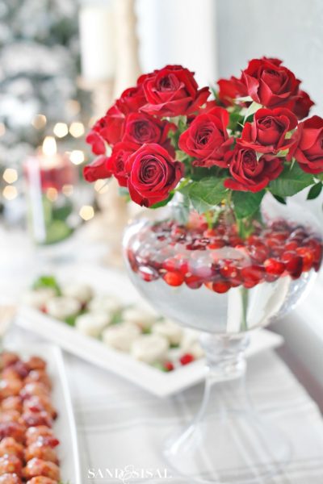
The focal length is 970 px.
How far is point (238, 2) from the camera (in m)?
1.437
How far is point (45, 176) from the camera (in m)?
1.588
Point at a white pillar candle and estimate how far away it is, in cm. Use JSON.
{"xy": [97, 41], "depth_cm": 159.9}
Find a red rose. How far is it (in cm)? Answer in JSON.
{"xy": [173, 92], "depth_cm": 86.4}
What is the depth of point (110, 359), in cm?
114.7
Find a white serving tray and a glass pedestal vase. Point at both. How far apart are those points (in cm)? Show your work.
White serving tray: at (125, 360), depth ≈ 113.4 cm
Glass pedestal vase: at (227, 425), depth ≈ 103.8 cm
Difference across the image ≈ 12.6 cm
Depth difference = 113.4 - 103.8 = 9.6 cm
Distance = √(difference across the image² + depth difference²) = √(12.6² + 9.6²) = 15.8 cm
